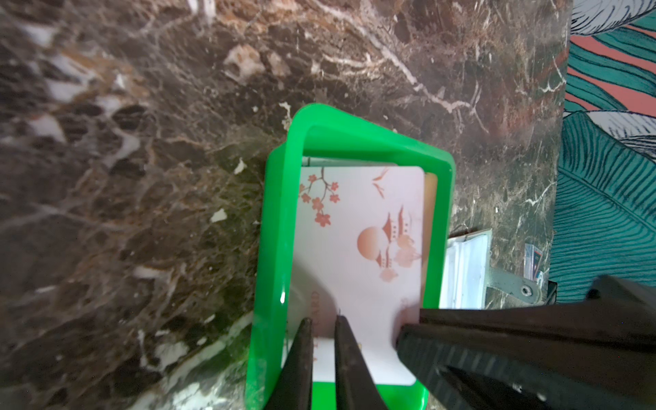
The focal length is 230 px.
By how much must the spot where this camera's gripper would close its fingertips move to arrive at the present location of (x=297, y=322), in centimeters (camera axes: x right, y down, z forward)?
(-0.9, -0.3, 0.1)

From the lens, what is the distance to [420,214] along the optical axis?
9.4 centimetres

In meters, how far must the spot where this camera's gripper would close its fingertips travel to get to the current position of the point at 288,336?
0.01

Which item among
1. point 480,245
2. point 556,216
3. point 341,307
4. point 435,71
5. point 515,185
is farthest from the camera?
point 556,216

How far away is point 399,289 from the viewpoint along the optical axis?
95 millimetres

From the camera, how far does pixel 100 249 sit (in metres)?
0.07

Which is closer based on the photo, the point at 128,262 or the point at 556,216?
the point at 128,262

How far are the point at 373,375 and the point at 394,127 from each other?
130 millimetres

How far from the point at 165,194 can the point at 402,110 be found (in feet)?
0.47

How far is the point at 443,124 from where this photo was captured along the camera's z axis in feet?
0.62

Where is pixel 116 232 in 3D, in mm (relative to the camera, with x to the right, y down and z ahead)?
(-67, 11, 75)

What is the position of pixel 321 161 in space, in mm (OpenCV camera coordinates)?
(0, -14, 94)

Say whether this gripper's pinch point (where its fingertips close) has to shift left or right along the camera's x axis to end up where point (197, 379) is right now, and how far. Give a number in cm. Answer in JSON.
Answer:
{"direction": "left", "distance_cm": 5.0}

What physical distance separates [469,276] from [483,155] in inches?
4.64

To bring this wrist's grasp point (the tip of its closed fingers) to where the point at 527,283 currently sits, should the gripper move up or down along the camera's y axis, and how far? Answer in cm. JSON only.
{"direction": "down", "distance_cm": 2.9}

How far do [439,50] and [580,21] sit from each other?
1.863ft

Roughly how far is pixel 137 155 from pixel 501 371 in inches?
5.30

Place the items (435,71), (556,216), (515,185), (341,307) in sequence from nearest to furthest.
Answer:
1. (341,307)
2. (435,71)
3. (515,185)
4. (556,216)

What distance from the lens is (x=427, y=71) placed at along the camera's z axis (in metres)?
0.17

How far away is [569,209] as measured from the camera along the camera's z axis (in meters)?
0.51

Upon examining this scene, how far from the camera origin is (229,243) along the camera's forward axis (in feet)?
0.32

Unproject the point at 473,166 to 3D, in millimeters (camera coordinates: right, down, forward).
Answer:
(153, -30, 230)

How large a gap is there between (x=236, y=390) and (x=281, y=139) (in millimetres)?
108

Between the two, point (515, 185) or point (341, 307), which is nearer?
point (341, 307)

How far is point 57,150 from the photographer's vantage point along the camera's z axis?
66 mm

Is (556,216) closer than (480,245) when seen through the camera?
No

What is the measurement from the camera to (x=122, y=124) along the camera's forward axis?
7.4 cm
